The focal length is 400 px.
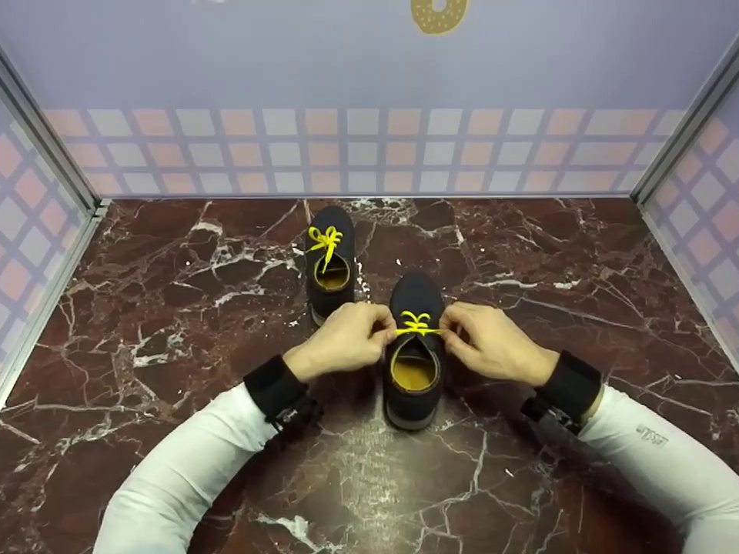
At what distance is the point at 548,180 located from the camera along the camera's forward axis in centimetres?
89.2

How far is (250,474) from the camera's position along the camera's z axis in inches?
20.79

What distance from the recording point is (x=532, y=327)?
67.7 cm

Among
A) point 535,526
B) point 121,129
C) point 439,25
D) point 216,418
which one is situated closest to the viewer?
point 216,418

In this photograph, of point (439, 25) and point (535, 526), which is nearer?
point (535, 526)

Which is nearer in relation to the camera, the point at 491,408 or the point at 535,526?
the point at 535,526

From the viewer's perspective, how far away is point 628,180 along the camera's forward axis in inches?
35.17

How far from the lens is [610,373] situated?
0.63 meters

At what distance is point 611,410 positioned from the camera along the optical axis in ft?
1.49

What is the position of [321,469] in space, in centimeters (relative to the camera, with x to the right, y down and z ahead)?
(-6.4, 25.6, 53.0)

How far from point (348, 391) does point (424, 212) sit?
1.367 ft

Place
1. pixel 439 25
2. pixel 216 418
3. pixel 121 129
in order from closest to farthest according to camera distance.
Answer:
1. pixel 216 418
2. pixel 439 25
3. pixel 121 129

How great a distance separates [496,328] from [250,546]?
400mm

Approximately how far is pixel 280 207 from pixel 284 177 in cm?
7.1

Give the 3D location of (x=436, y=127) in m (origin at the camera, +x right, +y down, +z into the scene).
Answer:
(0.130, -0.289, 0.789)

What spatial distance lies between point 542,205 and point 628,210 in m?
0.18

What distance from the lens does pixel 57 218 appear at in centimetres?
79.1

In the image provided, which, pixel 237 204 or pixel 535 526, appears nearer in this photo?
pixel 535 526

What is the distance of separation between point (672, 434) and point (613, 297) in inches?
13.15

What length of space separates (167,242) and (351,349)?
1.586 ft

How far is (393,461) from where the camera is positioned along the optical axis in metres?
0.54

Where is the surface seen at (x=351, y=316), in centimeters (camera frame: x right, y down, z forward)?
(-2.3, 5.1, 51.8)

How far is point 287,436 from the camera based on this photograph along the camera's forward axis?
55.6 centimetres
